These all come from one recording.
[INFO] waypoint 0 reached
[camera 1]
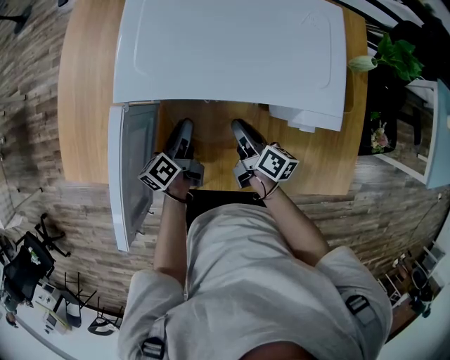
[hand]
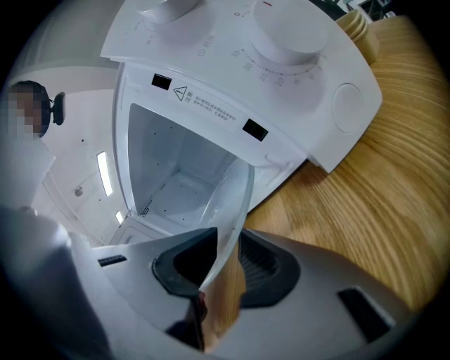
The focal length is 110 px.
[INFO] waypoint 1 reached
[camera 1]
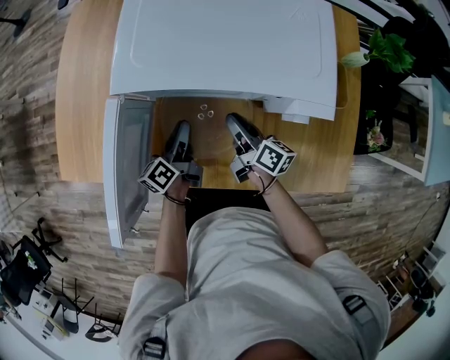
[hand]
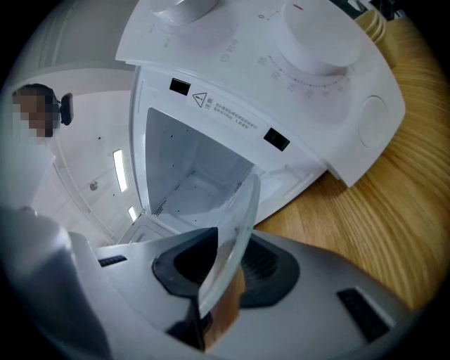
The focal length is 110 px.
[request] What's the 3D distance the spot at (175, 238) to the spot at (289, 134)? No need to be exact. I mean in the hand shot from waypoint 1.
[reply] 0.13 m
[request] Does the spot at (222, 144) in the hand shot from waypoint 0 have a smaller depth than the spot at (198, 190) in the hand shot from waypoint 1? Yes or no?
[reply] yes
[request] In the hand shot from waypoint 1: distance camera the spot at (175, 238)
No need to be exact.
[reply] 0.07 m
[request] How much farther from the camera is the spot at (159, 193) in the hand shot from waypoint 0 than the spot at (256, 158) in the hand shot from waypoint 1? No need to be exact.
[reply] 0.21 m
